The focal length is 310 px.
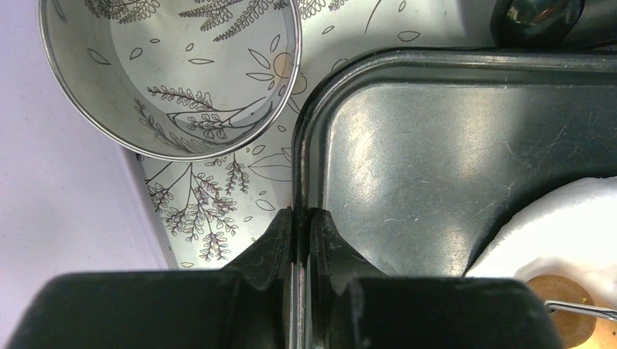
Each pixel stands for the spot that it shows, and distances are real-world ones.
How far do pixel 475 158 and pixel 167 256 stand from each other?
0.159 m

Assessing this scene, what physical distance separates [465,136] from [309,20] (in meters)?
0.087

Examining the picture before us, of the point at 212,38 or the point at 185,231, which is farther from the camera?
the point at 185,231

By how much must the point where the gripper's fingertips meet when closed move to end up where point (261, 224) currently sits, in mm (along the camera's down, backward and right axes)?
(4, -7, -22)

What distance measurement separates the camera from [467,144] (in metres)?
0.147

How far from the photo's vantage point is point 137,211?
0.143 m

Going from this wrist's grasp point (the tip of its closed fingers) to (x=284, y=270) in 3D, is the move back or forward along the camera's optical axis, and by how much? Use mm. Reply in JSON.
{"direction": "back", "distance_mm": 72}

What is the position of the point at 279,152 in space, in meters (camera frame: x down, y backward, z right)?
(-0.012, -0.141, -0.014)

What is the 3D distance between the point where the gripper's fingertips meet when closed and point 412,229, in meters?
0.059

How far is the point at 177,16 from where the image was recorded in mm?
114

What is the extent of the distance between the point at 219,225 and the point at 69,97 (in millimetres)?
84

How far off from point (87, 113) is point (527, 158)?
18.4cm

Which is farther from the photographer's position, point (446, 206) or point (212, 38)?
point (446, 206)

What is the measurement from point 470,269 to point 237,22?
175 millimetres

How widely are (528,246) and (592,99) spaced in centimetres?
7.7

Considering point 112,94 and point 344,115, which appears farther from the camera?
point 344,115

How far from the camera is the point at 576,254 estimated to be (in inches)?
6.53

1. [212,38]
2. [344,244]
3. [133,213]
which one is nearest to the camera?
[344,244]

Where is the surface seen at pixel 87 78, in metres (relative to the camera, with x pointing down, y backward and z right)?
(-0.032, -0.100, -0.072)

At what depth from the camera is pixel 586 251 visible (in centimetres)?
16.5

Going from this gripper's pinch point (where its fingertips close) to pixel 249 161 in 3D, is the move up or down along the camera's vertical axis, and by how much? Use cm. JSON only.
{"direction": "up", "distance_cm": 2.6}

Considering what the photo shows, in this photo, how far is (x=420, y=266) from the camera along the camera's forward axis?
17.7 centimetres

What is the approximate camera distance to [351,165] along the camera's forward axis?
0.477ft

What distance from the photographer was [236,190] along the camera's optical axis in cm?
14.7

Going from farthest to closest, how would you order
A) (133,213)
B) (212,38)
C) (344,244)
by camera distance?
(133,213), (212,38), (344,244)

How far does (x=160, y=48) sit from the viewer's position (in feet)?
0.387

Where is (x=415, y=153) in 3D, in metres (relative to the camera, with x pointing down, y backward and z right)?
(-0.011, -0.147, 0.050)
